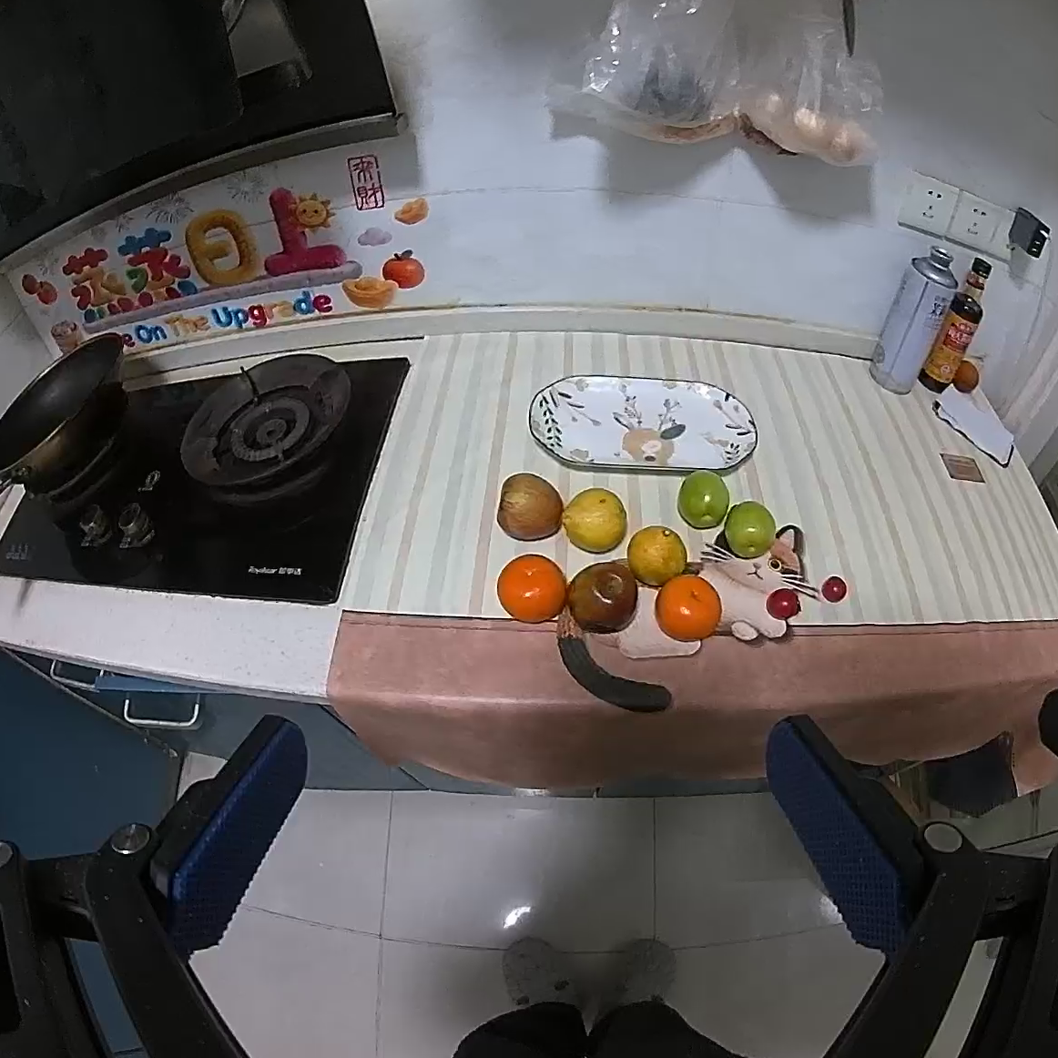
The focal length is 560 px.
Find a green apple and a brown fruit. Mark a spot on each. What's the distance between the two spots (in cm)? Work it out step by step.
Green apple: pixel (705, 493), depth ≈ 56.5 cm
Brown fruit: pixel (528, 513), depth ≈ 55.8 cm
Gap in the image plane ≈ 18.6 cm
Depth gap = 56.5 - 55.8 = 0.7 cm
Total distance = √(gap in the image plane² + depth gap²) = √(18.6² + 0.7²) = 18.6 cm
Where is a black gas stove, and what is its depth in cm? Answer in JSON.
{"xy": [229, 484], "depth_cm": 60.6}
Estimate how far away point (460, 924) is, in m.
1.011
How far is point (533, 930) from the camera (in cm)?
100.0
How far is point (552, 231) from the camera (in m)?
0.672
